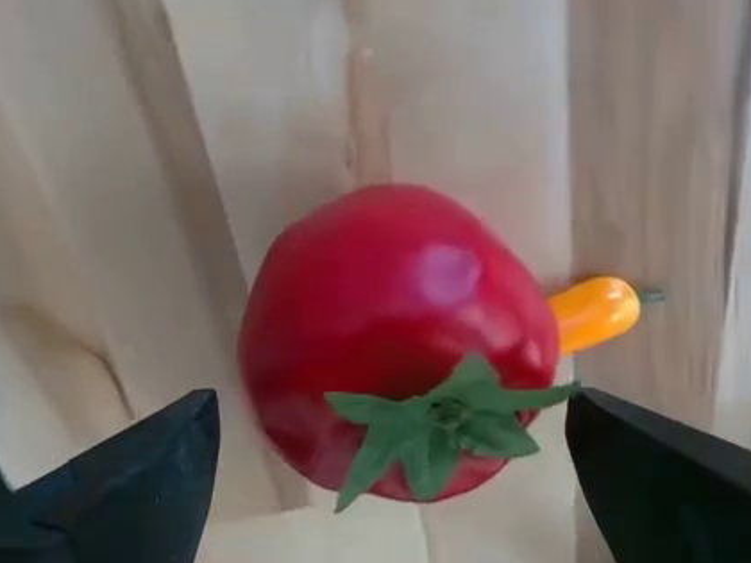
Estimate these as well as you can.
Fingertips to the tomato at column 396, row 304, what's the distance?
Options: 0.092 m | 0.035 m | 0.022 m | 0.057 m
0.022 m
